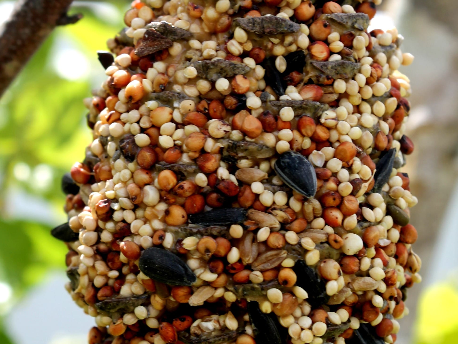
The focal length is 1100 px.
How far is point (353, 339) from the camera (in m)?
0.21
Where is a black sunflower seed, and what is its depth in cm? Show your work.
Location: (166, 267)
Opposite edges: (140, 255), (194, 280)
Size in pixels = √((194 − 140)² + (280 − 255)²) = 60 px
True size ≈ 1.1 cm
Distance = focal length × true size ÷ size in pixels = 1100 × 1.1 ÷ 60 = 20.2 cm
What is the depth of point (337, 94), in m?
0.21
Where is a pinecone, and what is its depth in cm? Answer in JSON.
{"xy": [247, 174], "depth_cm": 19.9}
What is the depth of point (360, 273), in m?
0.20
